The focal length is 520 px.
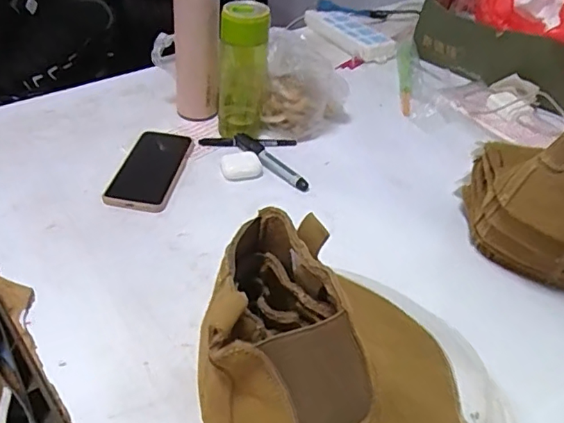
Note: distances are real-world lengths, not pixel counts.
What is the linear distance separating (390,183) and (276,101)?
0.211 m

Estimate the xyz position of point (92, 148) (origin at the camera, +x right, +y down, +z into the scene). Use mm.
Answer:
(-274, -90, 733)

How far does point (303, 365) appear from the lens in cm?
26.8

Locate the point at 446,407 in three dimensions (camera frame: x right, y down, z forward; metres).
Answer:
(0.111, 0.132, 0.369)

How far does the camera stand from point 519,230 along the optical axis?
1.819 feet

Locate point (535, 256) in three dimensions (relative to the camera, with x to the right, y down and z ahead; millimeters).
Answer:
(264, 47, 575)

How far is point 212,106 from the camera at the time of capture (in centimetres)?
81.1

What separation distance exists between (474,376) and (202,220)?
1.081 ft

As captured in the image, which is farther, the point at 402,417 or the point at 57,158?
the point at 57,158

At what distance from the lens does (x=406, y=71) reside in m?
1.017

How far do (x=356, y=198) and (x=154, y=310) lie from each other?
310mm

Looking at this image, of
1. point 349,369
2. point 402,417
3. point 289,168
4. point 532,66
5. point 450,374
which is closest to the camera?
point 349,369

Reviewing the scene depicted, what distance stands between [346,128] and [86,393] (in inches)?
22.08

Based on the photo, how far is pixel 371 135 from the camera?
33.03 inches

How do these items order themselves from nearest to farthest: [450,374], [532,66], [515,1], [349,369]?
[349,369], [450,374], [515,1], [532,66]

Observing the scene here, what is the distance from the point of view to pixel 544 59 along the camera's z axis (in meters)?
0.977

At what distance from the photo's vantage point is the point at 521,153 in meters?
0.584

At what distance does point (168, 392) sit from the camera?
44.7 centimetres

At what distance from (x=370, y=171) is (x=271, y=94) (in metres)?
0.187

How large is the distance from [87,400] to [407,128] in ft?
2.101

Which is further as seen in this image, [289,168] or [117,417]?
[289,168]

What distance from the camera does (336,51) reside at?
1057 mm

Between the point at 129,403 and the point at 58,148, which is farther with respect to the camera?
the point at 58,148
